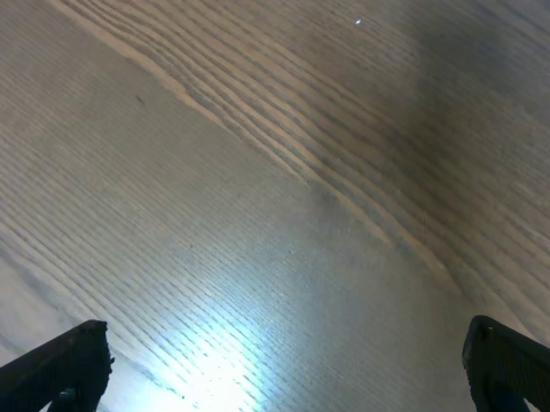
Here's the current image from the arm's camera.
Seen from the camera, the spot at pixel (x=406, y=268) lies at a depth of 27.5 cm.
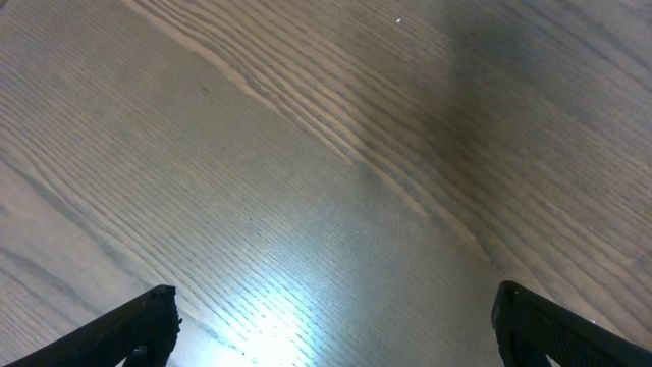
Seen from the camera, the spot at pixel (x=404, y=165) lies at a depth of 28.2 cm.
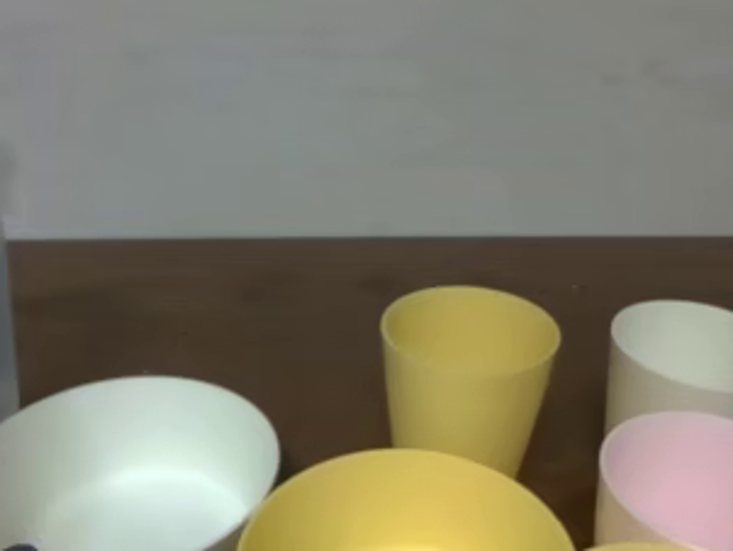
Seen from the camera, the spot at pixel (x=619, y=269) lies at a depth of 60.3 cm.
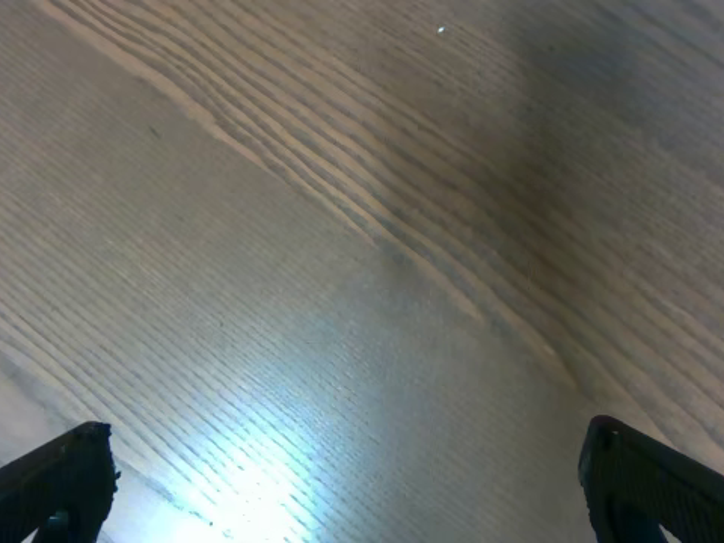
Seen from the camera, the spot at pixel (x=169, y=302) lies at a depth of 28.3 cm.
